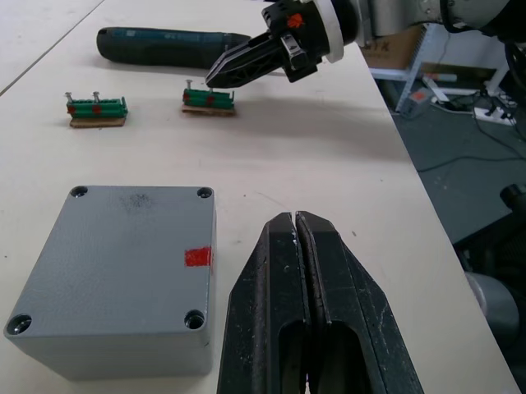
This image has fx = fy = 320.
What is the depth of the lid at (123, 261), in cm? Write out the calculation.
True span ~ 7.1 cm
Edge pixels: (37, 261), (211, 261)
Span in pixels = 211 - 37 = 174 px
Distance = focal length * true span / span in pixels = 320 * 7.1 / 174 = 13.1 cm
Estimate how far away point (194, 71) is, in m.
0.356
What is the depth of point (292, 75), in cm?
29.5
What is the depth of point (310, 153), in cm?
27.9
